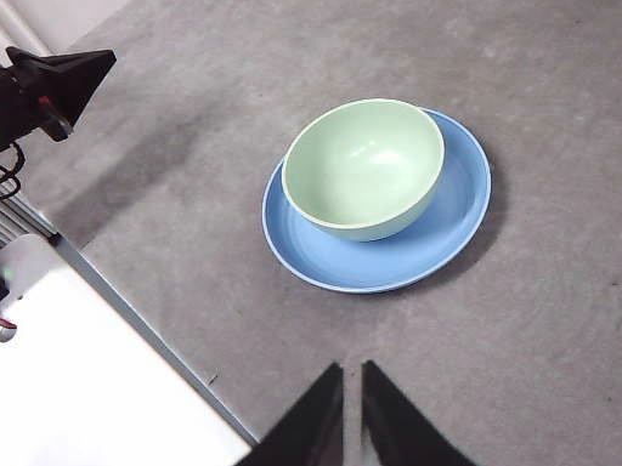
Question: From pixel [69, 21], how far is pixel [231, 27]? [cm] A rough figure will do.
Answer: As the crow flies, pixel [69, 21] to pixel [231, 27] is 88 cm.

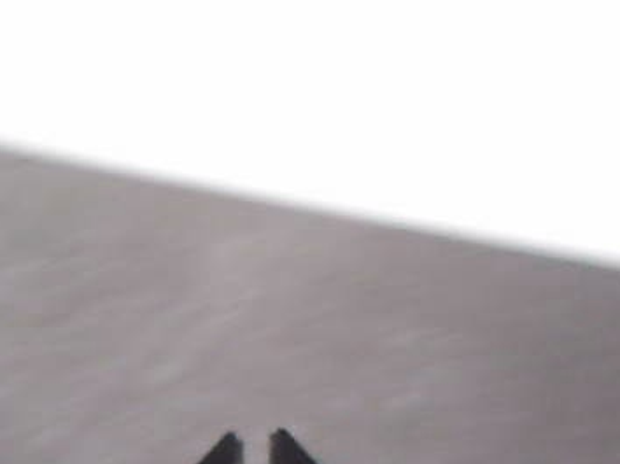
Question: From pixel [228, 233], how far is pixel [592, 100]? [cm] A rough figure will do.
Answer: As the crow flies, pixel [228, 233] to pixel [592, 100] is 33 cm.

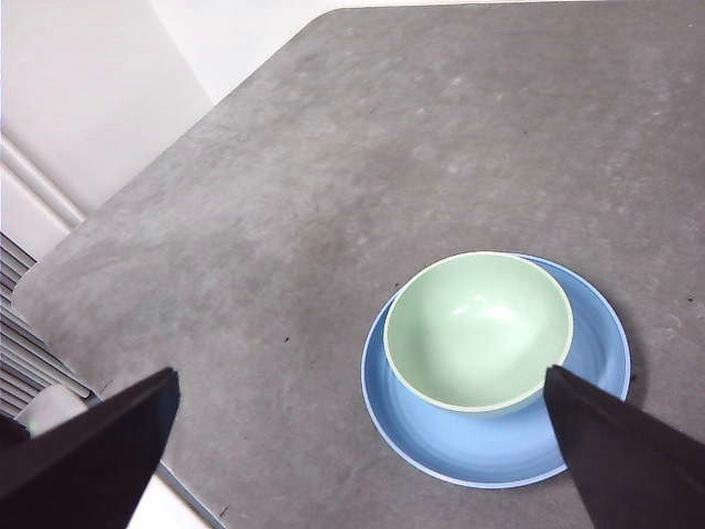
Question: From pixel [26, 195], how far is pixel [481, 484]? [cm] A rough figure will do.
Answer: As the crow flies, pixel [26, 195] to pixel [481, 484] is 139 cm.

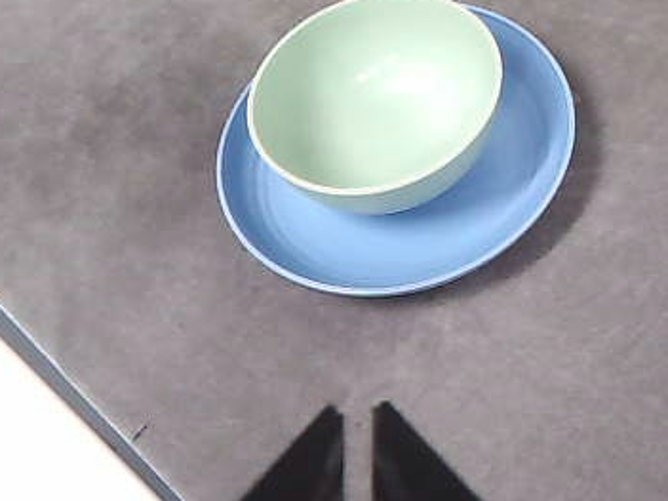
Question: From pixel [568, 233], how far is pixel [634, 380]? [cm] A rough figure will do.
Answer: As the crow flies, pixel [568, 233] to pixel [634, 380] is 8 cm.

